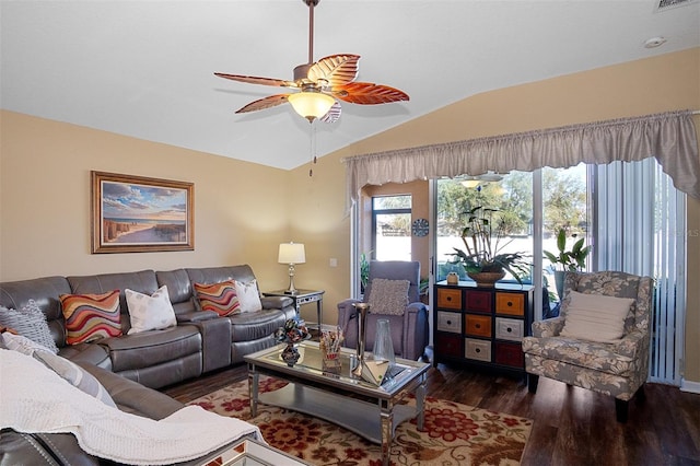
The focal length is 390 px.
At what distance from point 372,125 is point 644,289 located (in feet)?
10.6

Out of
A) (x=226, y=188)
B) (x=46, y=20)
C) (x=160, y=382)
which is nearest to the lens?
(x=46, y=20)

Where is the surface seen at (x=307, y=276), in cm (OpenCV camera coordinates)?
(-62, 63, 574)

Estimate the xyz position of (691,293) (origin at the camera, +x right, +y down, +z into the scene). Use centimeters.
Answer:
(297, 53, 340)

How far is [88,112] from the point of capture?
3.52 meters

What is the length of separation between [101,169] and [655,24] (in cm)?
495

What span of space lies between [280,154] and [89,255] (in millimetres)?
2570

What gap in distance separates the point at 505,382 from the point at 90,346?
3.59 m

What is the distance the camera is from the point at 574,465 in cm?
232

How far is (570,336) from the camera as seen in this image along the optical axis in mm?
3381

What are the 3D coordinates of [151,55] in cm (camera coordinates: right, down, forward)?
(-149, -134, 295)

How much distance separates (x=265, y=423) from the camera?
2.83 meters

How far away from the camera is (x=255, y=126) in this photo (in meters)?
4.50

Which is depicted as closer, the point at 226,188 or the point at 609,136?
the point at 609,136

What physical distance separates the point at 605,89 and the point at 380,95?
2.57 meters

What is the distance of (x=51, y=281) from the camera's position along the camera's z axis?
3312mm

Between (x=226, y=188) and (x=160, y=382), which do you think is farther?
(x=226, y=188)

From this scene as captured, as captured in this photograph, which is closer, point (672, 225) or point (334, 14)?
point (334, 14)

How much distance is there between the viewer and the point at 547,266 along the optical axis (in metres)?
4.15

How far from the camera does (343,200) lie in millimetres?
5363

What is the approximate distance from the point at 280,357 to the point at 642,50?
396 cm

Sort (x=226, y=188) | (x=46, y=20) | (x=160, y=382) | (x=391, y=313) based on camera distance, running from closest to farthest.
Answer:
(x=46, y=20) → (x=160, y=382) → (x=391, y=313) → (x=226, y=188)

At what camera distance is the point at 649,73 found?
3486 mm
